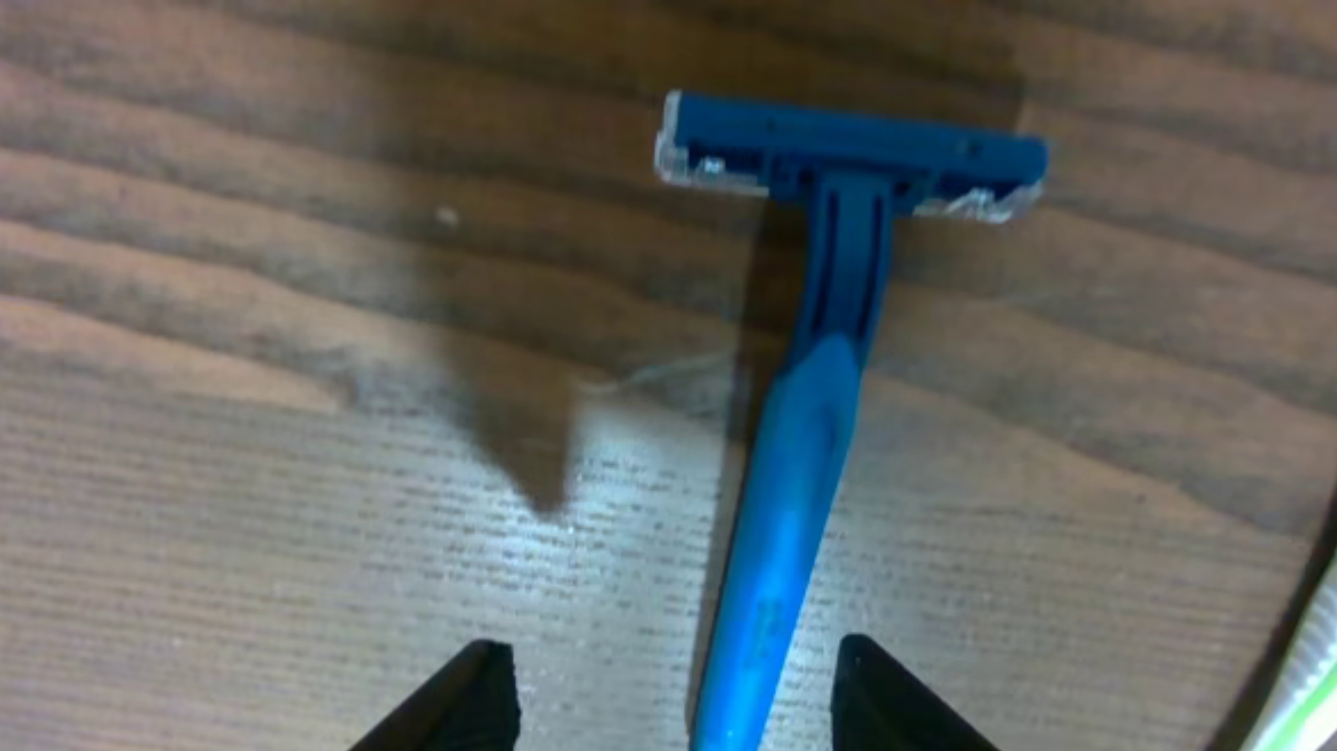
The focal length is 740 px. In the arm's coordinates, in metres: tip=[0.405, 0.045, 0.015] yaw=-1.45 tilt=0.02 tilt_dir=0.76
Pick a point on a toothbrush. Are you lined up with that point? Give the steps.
Toothbrush: at (1324, 688)
Going straight down, the gripper lands at: (649, 556)
Gap right in the picture ≈ 0.105 m
Gap up in the picture ≈ -0.016 m
Picture right, in the arm's axes = (cos(yaw), sin(yaw)) = (cos(-1.45), sin(-1.45)) = (0.121, -0.993)
Picture up, in the arm's axes = (-sin(yaw), cos(yaw)) = (0.993, 0.121)
Move = gap right × picture right + gap up × picture up = 0.105 × (0.121, -0.993) + (-0.016) × (0.993, 0.121) = (-0.003, -0.106) m
New position = tip + move = (0.405, 0.045) + (-0.003, -0.106) = (0.402, -0.061) m
Distance to move = √((-0.003)² + (-0.106)²) = 0.106 m
Lined up (within 0.02 m)? 0.106 ≥ 0.02, so no
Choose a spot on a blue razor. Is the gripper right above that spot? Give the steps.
Blue razor: at (872, 170)
Going straight down, the gripper lands at: (649, 556)
Gap right in the picture ≈ 0.023 m
Gap up in the picture ≈ 0.061 m
Picture right, in the arm's axes = (cos(yaw), sin(yaw)) = (cos(-1.45), sin(-1.45)) = (0.121, -0.993)
Picture up, in the arm's axes = (-sin(yaw), cos(yaw)) = (0.993, 0.121)
Move = gap right × picture right + gap up × picture up = 0.023 × (0.121, -0.993) + 0.061 × (0.993, 0.121) = (0.063, -0.015) m
New position = tip + move = (0.405, 0.045) + (0.063, -0.015) = (0.468, 0.030) m
Distance to move = √(0.063² + (-0.015)²) = 0.065 m
Lined up (within 0.02 m)? 0.065 ≥ 0.02, so no
